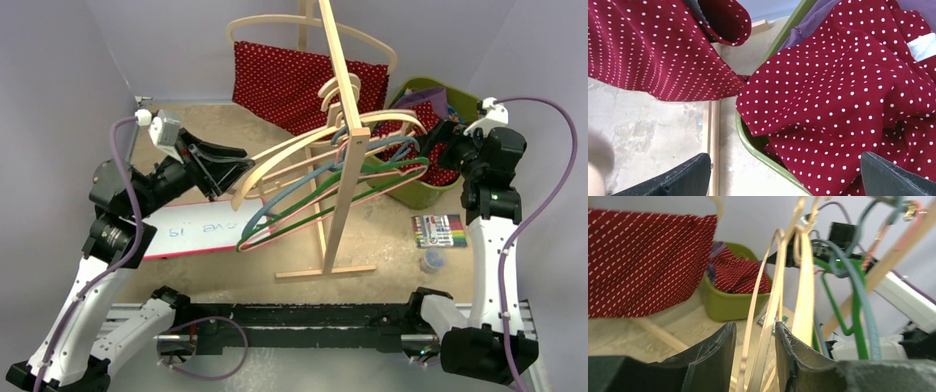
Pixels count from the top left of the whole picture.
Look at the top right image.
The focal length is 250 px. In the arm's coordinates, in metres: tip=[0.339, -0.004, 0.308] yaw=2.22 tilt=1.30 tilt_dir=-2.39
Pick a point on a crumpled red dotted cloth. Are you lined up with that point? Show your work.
Crumpled red dotted cloth: at (862, 97)
Going straight down, the gripper lands at: (822, 184)
Gap right in the picture ≈ 0.046 m
Gap up in the picture ≈ 0.068 m
Picture right, in the arm's axes = (cos(yaw), sin(yaw)) = (cos(2.22), sin(2.22)) = (-0.605, 0.797)
Picture up, in the arm's axes = (-sin(yaw), cos(yaw)) = (-0.797, -0.605)
Move = gap right · picture right + gap up · picture up = 0.046 · (-0.605, 0.797) + 0.068 · (-0.797, -0.605) = (-0.082, -0.004) m
New position = tip + move = (0.339, -0.004) + (-0.082, -0.004) = (0.257, -0.008) m
Distance to move = √((-0.082)² + (-0.004)²) = 0.082 m
Lined up (within 0.02 m)? 0.082 ≥ 0.02, so no
